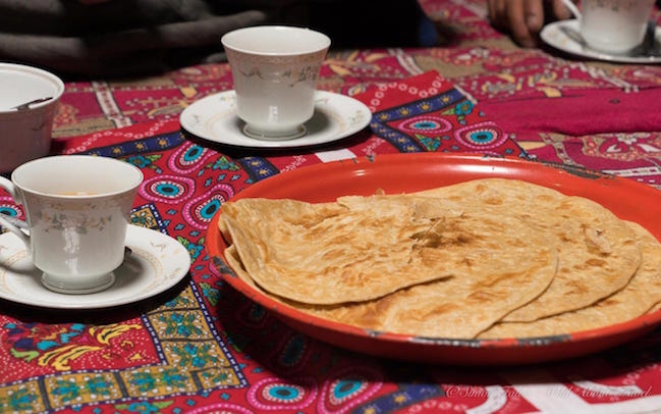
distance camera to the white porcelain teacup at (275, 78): 997 mm
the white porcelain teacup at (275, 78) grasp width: 80 mm
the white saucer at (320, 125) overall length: 141 mm
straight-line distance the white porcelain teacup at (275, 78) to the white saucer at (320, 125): 68 mm
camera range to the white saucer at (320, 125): 1049 mm
